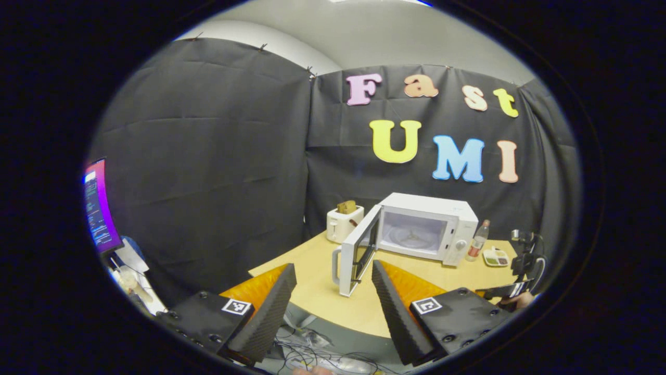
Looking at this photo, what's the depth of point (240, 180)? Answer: About 83.0 centimeters from the camera.
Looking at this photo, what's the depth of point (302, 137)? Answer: About 118.3 centimeters from the camera.
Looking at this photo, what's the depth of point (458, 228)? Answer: About 50.6 centimeters from the camera.
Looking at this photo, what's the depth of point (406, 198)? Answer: About 82.0 centimeters from the camera.
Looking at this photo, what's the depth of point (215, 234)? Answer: About 70.7 centimeters from the camera.
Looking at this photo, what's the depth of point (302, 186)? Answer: About 122.9 centimeters from the camera.
